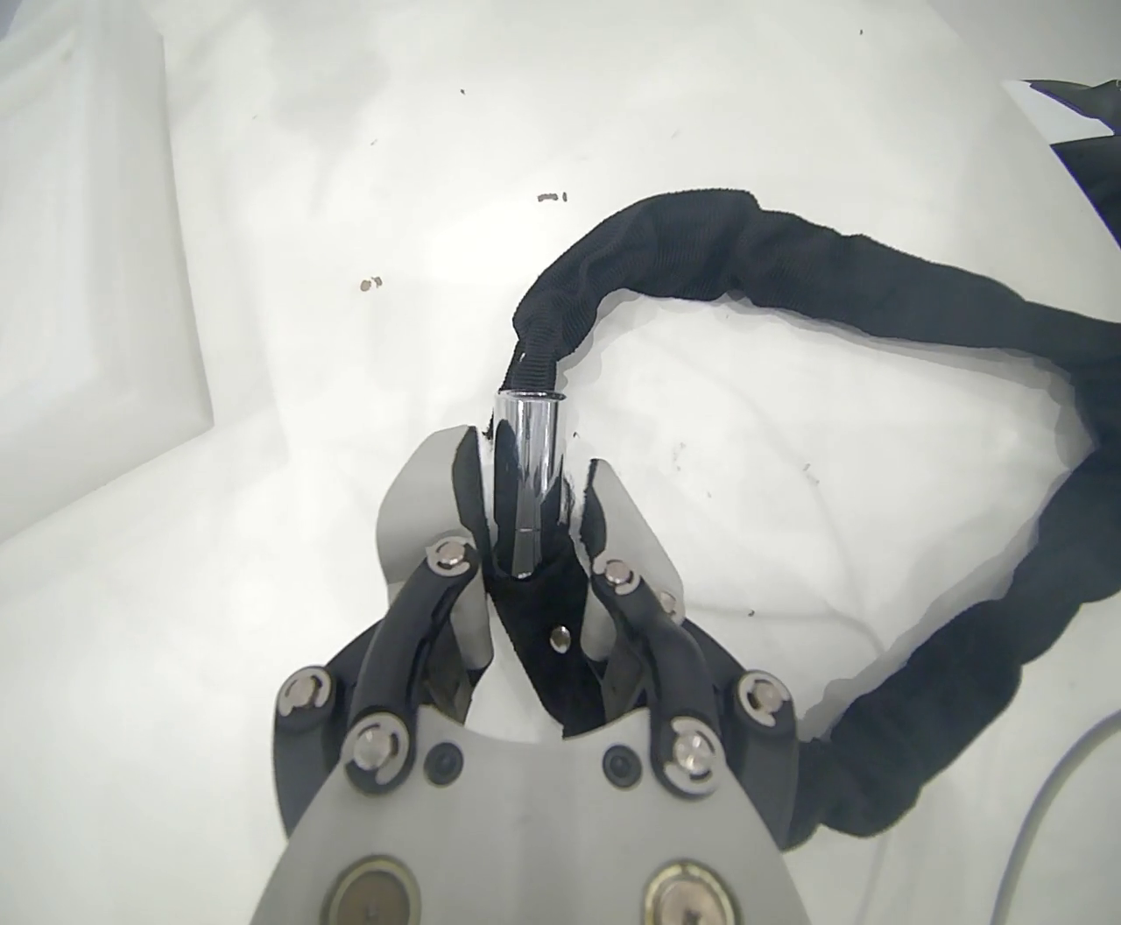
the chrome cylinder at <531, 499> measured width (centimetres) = 2
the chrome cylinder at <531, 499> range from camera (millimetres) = 106
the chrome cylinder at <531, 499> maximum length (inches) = 2
